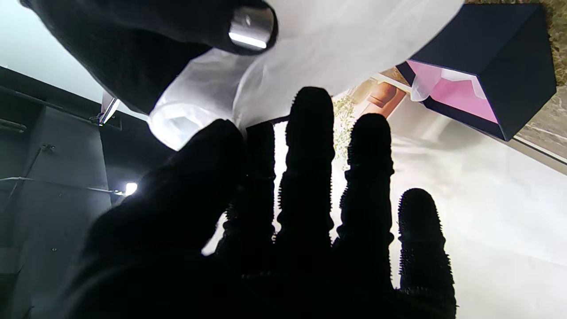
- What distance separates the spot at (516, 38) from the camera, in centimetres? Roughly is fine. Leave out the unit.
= 20
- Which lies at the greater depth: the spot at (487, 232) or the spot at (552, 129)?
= spot at (487, 232)
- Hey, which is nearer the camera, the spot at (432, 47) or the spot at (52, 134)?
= spot at (432, 47)
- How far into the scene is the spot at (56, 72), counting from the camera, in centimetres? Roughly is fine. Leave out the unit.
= 323
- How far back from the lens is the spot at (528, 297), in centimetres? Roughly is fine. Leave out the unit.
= 41
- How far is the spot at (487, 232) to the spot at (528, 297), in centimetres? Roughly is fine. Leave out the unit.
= 12
